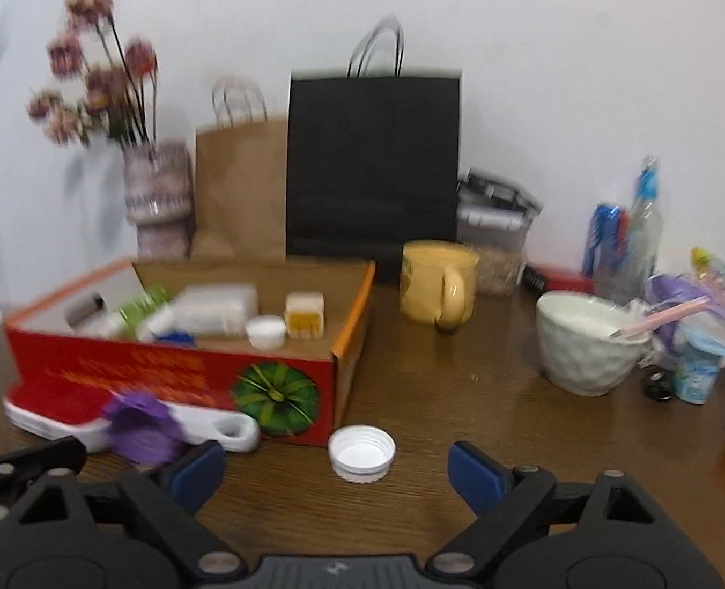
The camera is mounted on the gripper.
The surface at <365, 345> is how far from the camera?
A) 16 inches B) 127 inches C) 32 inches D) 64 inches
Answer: A)
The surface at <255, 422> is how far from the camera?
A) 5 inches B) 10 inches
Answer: B)
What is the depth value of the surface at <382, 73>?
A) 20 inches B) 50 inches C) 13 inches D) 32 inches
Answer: A)
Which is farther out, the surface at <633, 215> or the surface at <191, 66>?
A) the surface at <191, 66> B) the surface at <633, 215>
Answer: A)
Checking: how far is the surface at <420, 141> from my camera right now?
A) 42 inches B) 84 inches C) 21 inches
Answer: C)
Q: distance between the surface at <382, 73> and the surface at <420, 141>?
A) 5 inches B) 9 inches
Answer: A)
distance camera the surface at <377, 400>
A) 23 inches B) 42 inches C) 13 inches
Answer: C)
